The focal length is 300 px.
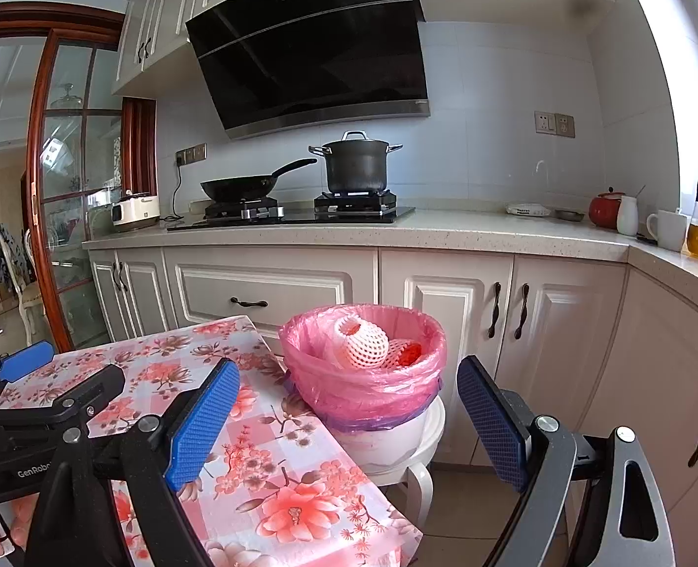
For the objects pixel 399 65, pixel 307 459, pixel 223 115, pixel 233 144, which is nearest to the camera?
pixel 307 459

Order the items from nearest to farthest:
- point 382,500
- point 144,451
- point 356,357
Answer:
point 144,451 < point 382,500 < point 356,357

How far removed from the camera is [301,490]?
0.264 metres

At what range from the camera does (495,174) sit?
1.013m

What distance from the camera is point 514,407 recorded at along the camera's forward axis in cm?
8.3

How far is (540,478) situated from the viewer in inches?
2.06

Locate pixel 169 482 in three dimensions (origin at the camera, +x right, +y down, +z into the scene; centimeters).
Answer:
(-4.7, 5.3, 5.7)

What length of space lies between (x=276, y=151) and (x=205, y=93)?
25.09 inches

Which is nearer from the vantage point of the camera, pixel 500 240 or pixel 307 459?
pixel 307 459

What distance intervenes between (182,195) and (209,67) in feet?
2.634

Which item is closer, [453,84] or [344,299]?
[344,299]

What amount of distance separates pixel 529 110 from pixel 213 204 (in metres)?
1.277

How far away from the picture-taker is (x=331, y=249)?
695 mm

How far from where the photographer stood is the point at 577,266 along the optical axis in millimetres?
519

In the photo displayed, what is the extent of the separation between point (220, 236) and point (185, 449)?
779 mm

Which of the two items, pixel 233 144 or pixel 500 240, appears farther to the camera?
pixel 233 144

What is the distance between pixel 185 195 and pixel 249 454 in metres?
1.630

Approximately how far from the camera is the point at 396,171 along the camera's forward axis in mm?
1141

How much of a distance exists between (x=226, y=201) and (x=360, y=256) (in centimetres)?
64.0

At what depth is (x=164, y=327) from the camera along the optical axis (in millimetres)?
1039

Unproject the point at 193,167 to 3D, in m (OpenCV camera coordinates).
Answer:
(-0.863, -0.644, 1.449)

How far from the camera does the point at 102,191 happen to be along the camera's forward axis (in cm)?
134.0

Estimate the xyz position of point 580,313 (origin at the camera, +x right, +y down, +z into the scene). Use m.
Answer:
(0.527, 0.070, 0.545)
